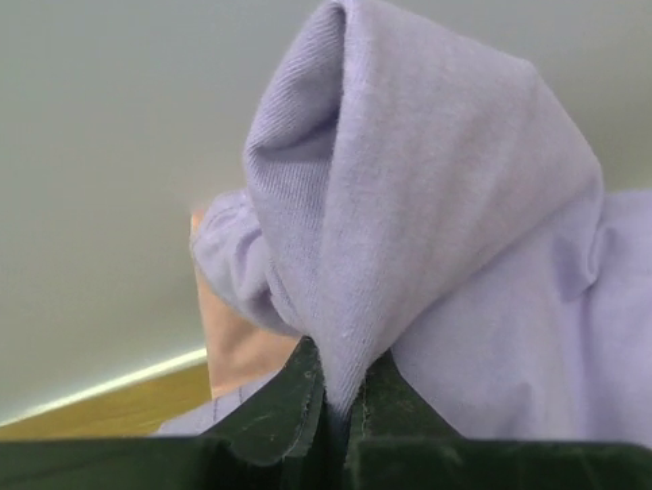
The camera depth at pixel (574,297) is 18.2 cm.
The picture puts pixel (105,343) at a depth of 37.8 cm.
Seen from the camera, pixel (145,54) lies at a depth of 17.6 cm.
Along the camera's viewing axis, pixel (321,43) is 9.8 cm out.
